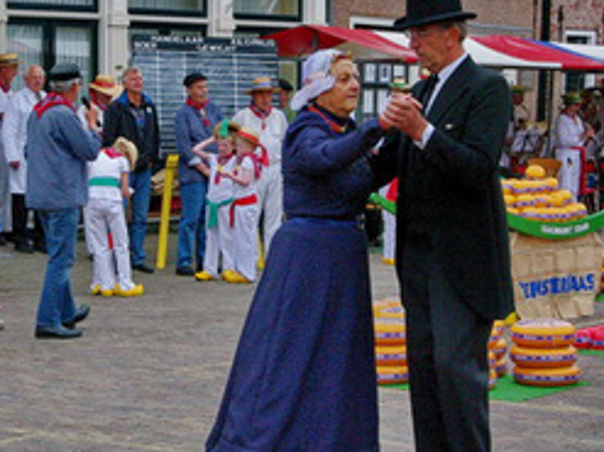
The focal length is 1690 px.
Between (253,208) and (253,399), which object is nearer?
(253,399)

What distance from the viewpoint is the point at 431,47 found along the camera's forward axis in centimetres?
693

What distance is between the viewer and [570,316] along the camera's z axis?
45.1 feet

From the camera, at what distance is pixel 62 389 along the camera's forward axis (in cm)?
997

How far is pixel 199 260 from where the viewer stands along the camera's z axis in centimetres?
1730

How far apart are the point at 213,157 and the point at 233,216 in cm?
75

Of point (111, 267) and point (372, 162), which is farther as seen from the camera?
point (111, 267)

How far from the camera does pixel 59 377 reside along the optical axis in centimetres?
1040

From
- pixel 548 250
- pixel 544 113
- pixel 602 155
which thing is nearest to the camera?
pixel 548 250

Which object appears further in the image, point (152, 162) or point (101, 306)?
point (152, 162)

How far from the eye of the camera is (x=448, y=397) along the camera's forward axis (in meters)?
6.82

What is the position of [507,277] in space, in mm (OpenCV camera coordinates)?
(827, 206, 6880)

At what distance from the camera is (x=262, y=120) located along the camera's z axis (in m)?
16.6

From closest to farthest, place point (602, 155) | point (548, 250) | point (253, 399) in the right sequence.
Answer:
point (253, 399), point (548, 250), point (602, 155)

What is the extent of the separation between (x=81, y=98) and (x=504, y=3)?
10.7 metres

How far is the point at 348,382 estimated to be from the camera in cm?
685

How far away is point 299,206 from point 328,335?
56cm

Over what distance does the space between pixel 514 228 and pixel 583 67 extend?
32.8ft

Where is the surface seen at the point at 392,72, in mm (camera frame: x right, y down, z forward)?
(1240, -2115, 23238)

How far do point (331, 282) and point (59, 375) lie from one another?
4.02 m

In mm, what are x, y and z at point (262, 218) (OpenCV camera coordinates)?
(-418, -79, 18039)

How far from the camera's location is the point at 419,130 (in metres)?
6.47

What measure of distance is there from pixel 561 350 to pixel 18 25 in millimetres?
11702
